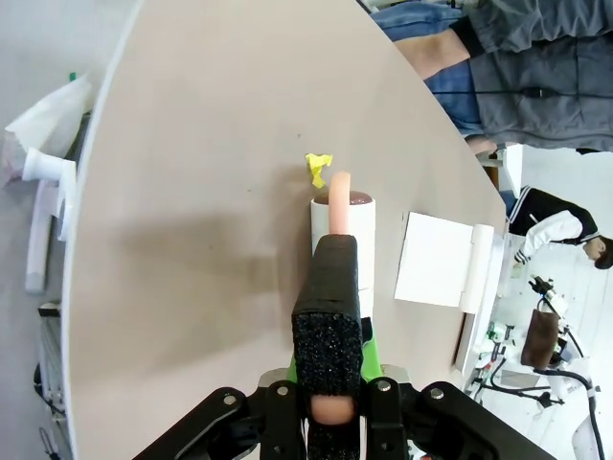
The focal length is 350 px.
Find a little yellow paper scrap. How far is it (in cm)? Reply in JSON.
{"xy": [316, 162], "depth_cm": 25.2}
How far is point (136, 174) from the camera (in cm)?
15.2
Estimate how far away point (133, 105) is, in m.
0.14
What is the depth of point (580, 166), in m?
3.07
